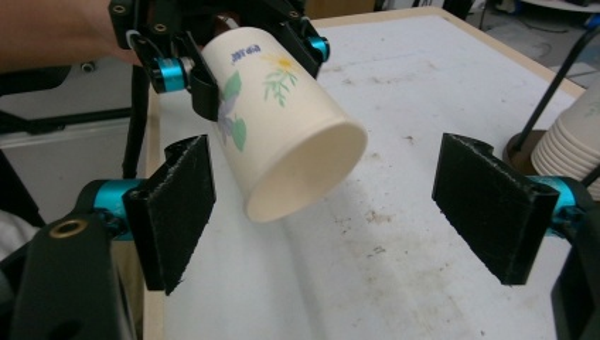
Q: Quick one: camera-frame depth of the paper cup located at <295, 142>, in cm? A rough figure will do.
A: 12 centimetres
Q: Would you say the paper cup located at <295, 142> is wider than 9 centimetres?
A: Nope
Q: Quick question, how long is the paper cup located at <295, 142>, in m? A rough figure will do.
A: 0.09 metres
